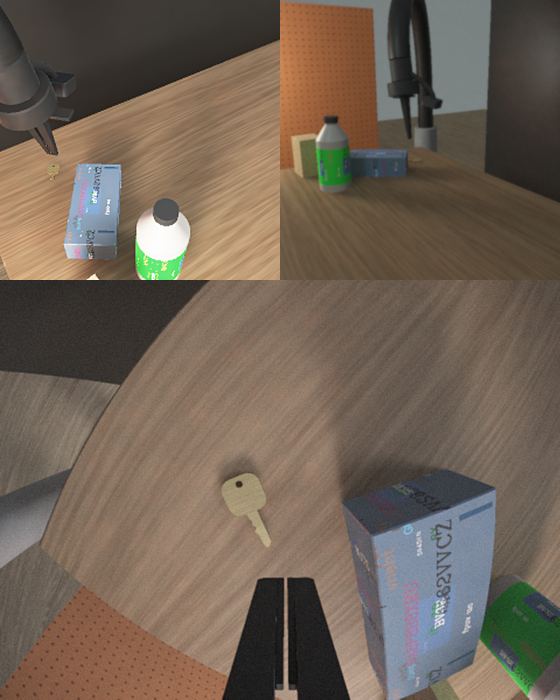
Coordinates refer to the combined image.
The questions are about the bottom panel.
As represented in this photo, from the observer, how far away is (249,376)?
139 millimetres

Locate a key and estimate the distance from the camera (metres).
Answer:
(247,501), 0.153 metres

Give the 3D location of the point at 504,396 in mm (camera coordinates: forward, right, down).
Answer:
(151, 158, -66)

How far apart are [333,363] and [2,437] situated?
1.37m

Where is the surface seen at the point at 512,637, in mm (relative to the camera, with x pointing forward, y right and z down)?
(147, 177, 113)

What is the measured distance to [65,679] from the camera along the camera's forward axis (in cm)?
31.4

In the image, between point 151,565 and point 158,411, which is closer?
point 158,411

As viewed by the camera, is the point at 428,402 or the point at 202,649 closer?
the point at 428,402

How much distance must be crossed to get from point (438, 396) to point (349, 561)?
11.6 centimetres

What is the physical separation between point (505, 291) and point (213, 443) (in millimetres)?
238

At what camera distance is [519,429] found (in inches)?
6.23

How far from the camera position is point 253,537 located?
0.16m

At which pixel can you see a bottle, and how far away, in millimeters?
(524, 636), 137 millimeters

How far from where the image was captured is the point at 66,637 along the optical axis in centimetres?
38.4

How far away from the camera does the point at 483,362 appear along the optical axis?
14.4 centimetres

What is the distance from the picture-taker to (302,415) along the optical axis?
14.7cm

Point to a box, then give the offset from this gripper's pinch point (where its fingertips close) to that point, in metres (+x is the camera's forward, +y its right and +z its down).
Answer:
(422, 576), offset (0.028, 0.068, 0.010)

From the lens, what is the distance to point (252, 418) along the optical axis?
0.477ft

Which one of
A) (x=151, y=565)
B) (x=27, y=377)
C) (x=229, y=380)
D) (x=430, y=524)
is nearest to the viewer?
(x=430, y=524)

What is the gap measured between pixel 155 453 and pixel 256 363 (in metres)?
0.07
